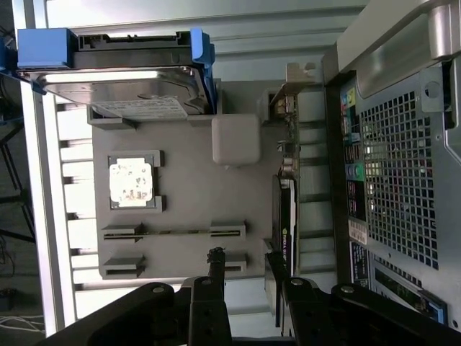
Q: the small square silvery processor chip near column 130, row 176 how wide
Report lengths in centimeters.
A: 4 cm
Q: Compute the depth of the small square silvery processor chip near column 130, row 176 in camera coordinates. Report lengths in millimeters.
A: 288 mm
